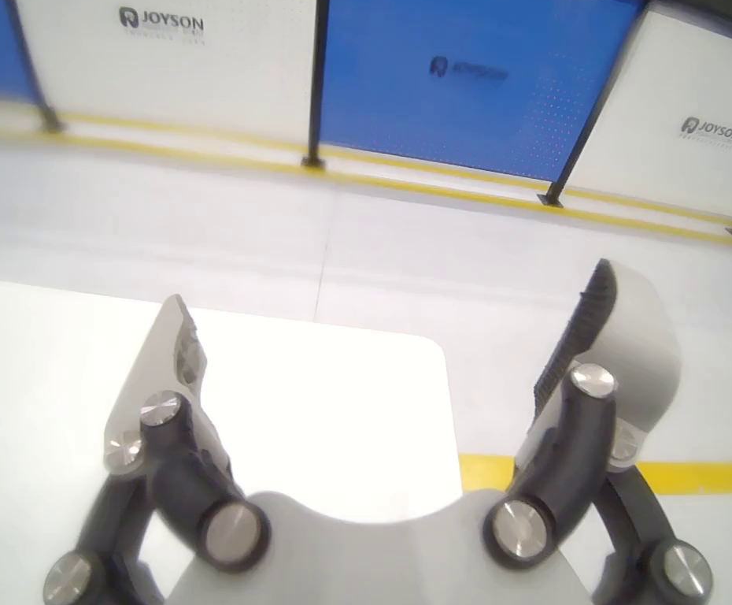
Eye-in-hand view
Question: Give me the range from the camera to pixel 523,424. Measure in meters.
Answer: 1.14

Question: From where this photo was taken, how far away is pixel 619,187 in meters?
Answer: 2.17

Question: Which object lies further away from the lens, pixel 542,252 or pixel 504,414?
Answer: pixel 542,252

